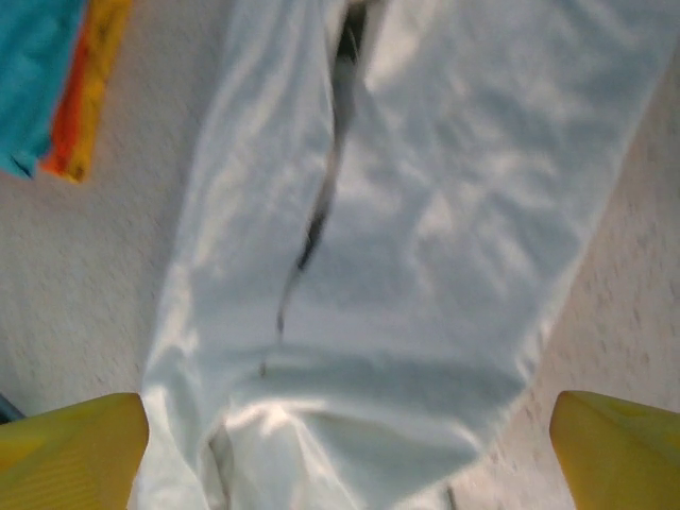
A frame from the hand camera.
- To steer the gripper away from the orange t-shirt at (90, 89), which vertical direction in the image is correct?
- down
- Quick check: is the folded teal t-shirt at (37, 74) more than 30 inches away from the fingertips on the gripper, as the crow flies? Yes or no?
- no
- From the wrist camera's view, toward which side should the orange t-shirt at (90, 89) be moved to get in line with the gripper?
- right
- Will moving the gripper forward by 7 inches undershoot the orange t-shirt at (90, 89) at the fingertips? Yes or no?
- yes
